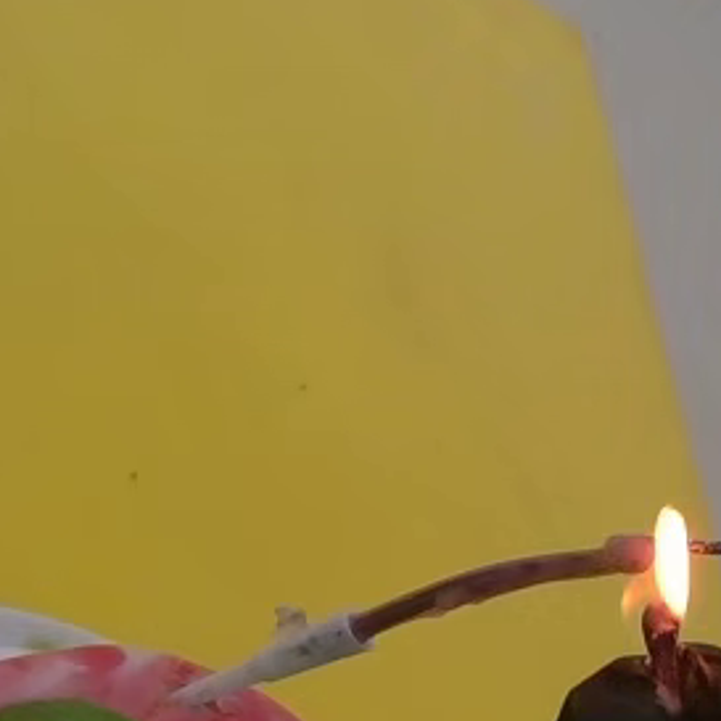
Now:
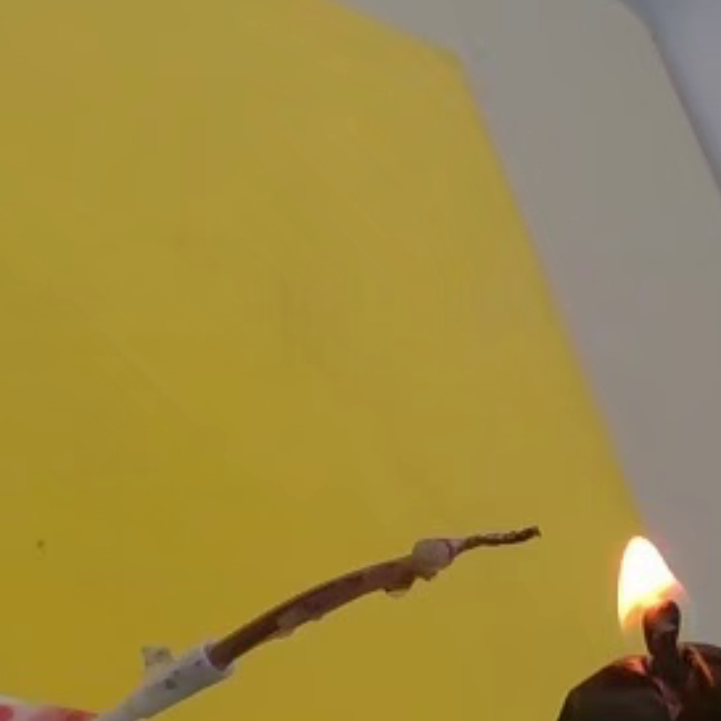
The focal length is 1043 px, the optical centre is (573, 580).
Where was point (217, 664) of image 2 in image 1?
[359, 636]
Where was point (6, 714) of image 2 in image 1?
[118, 657]
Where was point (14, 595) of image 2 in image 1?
[102, 525]
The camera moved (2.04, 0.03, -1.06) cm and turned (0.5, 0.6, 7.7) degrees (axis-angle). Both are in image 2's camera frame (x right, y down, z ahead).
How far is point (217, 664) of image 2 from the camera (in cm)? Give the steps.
In image 1: (359, 636)
Lens distortion: small
With the camera's turn undone = (359, 636) rotated by (-0.5, -0.6, -7.7) degrees = (358, 674)
Shift in x = 358 − 217 = 141 px
Pixels from centre = 358 − 573 = -215 px
Depth = (focal length × move right − pixels from centre × move ahead) ÷ shift = (1043 × 2.04 − (-215) × (-1.06)) ÷ 141 = (2127.72 − 227.9) ÷ 141 = 1899.82 ÷ 141 = 13.5 cm
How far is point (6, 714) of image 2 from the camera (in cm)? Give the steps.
In image 1: (118, 657)
Lens distortion: small
With the camera's turn undone = (118, 657) rotated by (-0.5, -0.6, -7.7) degrees = (120, 728)
Shift in x = 120 − 6 = 114 px
Pixels from centre = 120 − 573 = -453 px
Depth = (focal length × move right − pixels from centre × move ahead) ÷ shift = (1043 × 2.04 − (-453) × (-1.06)) ÷ 114 = (2127.72 − 480.18) ÷ 114 = 1647.54 ÷ 114 = 14.5 cm
